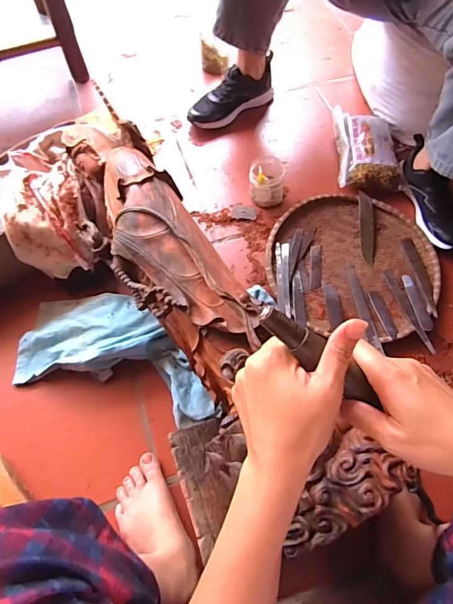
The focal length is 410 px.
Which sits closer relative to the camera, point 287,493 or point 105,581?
point 287,493

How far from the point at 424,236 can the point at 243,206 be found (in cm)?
38.6

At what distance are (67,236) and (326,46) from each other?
0.937m

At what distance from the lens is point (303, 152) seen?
0.966 m

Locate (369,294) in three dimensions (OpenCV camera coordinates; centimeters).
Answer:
(28.4, -1.8, 78.6)

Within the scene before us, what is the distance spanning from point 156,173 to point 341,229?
426 mm

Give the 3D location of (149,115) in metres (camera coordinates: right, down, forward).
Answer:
(-0.186, -0.472, 1.026)

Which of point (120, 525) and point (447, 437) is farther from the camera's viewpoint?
point (120, 525)

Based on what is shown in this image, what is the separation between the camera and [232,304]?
53.3cm

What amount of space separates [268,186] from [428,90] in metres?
0.432

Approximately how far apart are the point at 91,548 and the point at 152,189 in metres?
0.446

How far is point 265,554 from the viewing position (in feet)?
0.942

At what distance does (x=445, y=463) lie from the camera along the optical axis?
0.266 meters

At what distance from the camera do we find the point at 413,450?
0.277 meters

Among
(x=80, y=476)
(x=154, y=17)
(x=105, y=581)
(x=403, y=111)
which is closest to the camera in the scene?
(x=105, y=581)

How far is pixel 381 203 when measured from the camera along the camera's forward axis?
2.817 feet

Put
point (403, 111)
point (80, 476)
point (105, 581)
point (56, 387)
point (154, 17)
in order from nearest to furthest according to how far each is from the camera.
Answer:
point (105, 581), point (80, 476), point (56, 387), point (403, 111), point (154, 17)

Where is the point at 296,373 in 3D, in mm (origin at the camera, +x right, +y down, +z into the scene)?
(54, 52, 304)

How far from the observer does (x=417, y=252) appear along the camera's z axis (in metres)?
0.819

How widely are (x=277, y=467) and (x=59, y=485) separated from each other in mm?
496

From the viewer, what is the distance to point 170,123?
3.318ft

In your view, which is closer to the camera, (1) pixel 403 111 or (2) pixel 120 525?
(2) pixel 120 525

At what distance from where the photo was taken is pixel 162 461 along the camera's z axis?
0.666 metres
